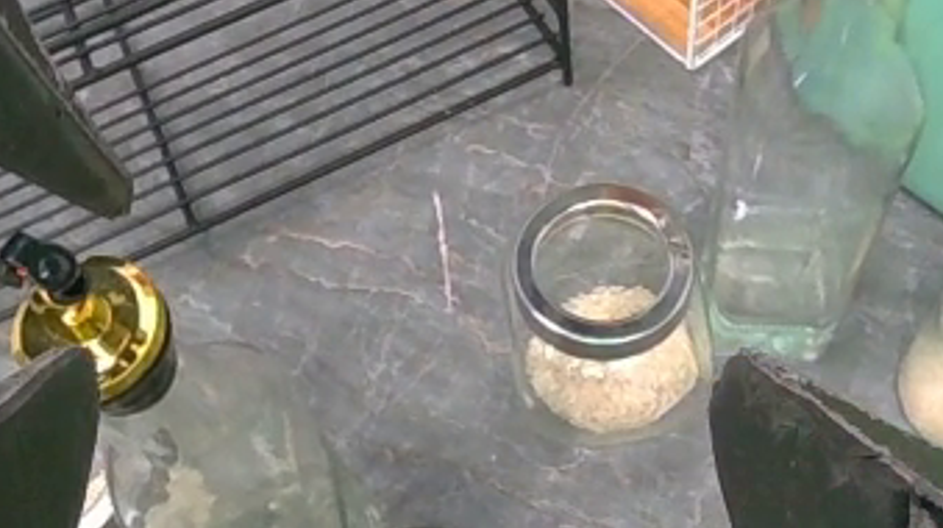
which way must the gold pourer at pixel (x=101, y=307) travel sideways to end up centred in the photo?
1: left 2: right
2: right
Would the fingertips overshoot the gold pourer at pixel (x=101, y=307) if the gripper advanced 4 cm?
1: No 2: Yes
1: No
